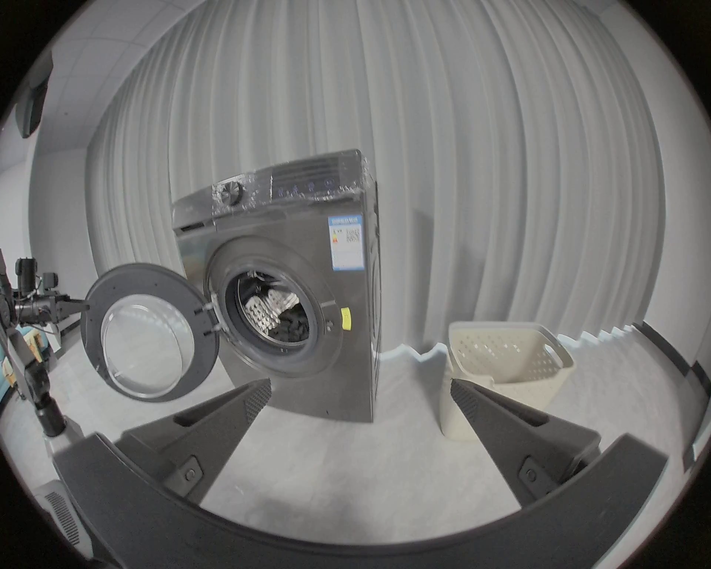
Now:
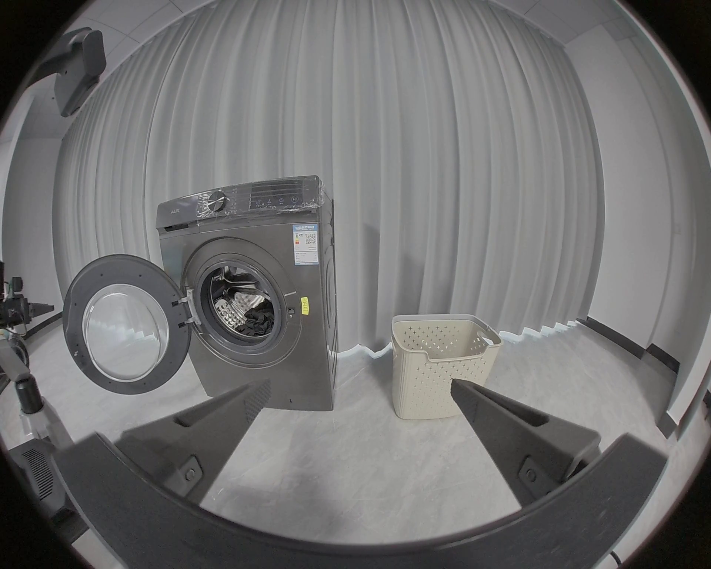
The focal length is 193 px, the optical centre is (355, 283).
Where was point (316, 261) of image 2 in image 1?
[360, 265]
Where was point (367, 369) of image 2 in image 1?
[412, 374]
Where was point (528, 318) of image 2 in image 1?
[589, 322]
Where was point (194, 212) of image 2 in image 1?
[209, 209]
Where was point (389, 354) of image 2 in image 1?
[437, 358]
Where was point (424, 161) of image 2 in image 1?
[483, 132]
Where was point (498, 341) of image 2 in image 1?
[568, 362]
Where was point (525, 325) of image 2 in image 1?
[584, 328]
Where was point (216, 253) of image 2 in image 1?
[239, 254]
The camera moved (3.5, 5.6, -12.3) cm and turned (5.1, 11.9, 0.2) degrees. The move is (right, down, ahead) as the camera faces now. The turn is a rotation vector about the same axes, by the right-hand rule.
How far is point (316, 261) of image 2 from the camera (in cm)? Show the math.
Same point in image 1: (360, 265)
Lens distortion: small
With the camera's turn undone = (360, 265) rotated by (-5.1, -11.9, -0.2) degrees = (320, 282)
Shift in y = 282 - 261 = 21 px
Pixels from centre = 282 - 283 = -1 px
Depth = (focal length * move down - pixels from centre * move ahead) / shift = (193 * 5.6 - (-1) * (-12.3)) / 21 = (1080.8 - 12.3) / 21 = 1068.5 / 21 = 50.9 cm
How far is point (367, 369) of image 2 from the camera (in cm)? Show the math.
Same point in image 1: (412, 374)
Lens distortion: too large to triangulate
Estimated depth ≈ 95.9 cm
